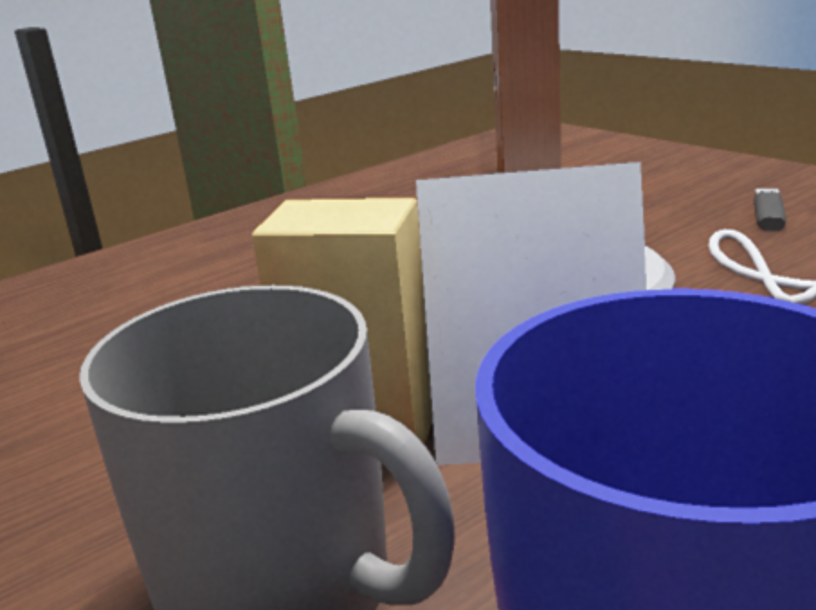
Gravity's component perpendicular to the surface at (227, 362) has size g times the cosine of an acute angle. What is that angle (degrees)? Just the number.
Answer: 89
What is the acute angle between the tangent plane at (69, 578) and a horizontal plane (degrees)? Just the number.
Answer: 0
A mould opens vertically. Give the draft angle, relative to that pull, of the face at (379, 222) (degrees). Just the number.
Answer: 89
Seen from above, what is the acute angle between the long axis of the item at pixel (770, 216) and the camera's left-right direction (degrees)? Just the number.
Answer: 73
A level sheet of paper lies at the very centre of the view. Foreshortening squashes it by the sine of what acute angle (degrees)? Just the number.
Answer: 25
